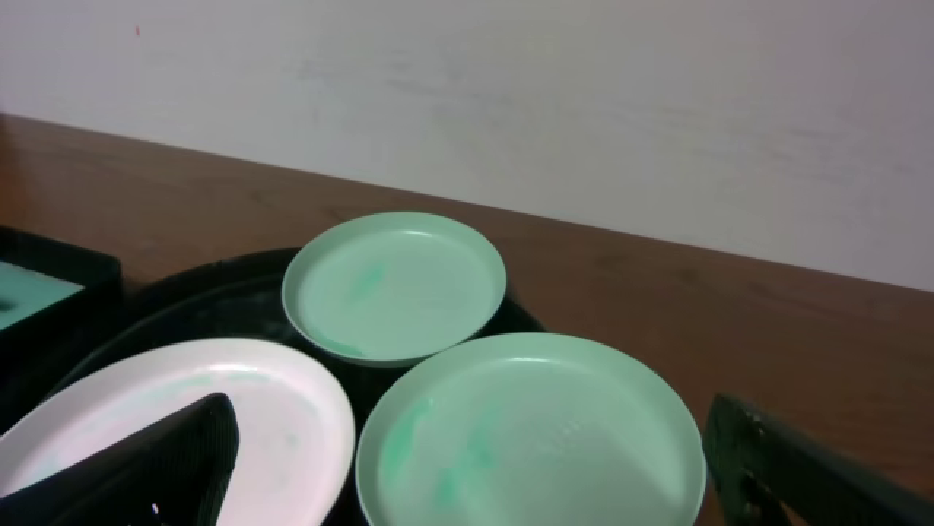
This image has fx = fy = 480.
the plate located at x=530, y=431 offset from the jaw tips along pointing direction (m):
0.154
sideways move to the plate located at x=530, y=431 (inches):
right 1.6
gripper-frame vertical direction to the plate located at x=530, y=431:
down
